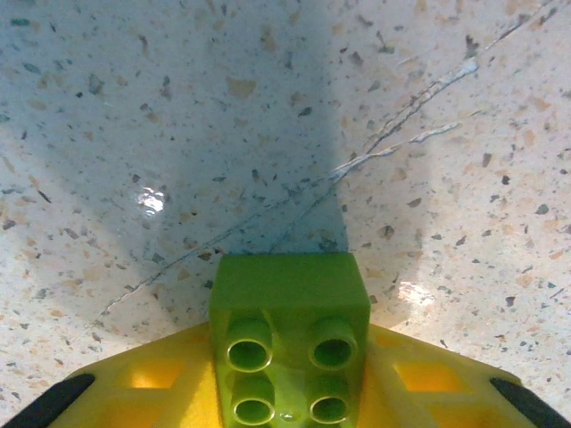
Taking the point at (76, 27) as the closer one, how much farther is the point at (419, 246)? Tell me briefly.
2.1 centimetres, approximately.
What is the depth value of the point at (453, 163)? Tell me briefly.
About 7.5 centimetres.
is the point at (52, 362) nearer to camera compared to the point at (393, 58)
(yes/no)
no
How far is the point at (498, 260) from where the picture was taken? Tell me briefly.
It's roughly 8.6 centimetres from the lens.
